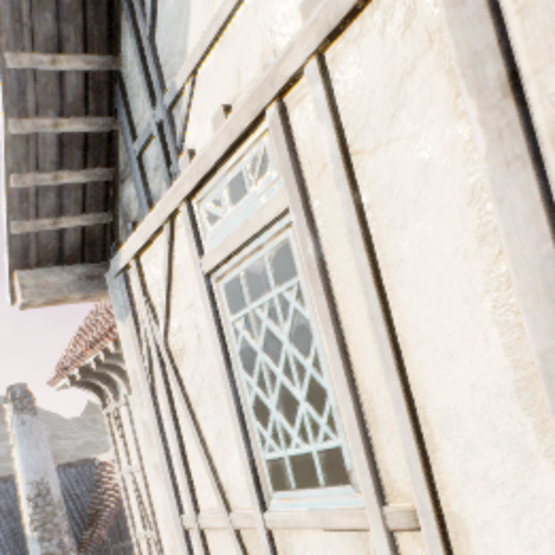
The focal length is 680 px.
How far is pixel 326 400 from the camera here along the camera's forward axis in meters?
3.06

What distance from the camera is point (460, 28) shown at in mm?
2324

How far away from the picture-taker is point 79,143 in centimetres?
518

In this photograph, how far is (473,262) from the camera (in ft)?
7.76

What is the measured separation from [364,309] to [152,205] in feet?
8.42

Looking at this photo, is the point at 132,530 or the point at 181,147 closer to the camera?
the point at 181,147

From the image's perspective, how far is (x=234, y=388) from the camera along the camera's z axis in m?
3.72

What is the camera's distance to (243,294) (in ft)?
11.8

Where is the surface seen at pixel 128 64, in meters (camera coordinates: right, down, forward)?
(-1.07, -1.43, 5.03)

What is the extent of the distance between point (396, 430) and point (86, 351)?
6121 mm

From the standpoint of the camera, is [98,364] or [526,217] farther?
[98,364]

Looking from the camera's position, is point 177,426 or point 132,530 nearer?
point 177,426

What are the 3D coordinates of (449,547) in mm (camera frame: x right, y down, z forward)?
(637, 1009, 2479)

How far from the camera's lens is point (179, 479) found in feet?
14.8

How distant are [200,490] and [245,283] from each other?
1.54 metres

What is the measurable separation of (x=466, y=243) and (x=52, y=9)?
142 inches

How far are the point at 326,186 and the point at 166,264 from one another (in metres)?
1.59

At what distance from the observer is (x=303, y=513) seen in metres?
3.23

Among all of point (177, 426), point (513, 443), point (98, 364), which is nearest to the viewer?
point (513, 443)

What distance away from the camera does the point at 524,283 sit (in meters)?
2.16

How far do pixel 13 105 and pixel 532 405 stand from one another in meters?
4.03

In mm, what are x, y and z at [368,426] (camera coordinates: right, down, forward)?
(374, 631, 2834)

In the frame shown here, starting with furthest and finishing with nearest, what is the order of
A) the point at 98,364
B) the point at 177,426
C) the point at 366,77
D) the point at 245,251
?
the point at 98,364, the point at 177,426, the point at 245,251, the point at 366,77
